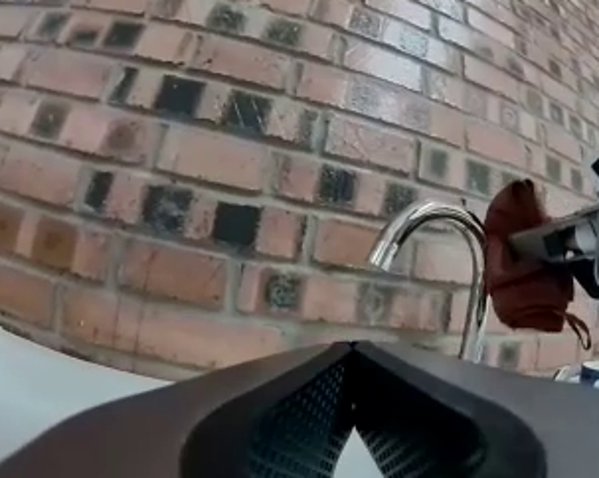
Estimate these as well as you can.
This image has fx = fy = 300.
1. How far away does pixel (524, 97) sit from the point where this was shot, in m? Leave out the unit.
0.383
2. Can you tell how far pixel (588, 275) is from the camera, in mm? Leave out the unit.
182
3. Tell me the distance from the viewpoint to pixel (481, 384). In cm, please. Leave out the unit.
7.1
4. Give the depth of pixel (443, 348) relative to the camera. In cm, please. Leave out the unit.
33.6
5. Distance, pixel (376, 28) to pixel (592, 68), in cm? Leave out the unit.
61.5
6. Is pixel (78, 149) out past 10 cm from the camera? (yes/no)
yes
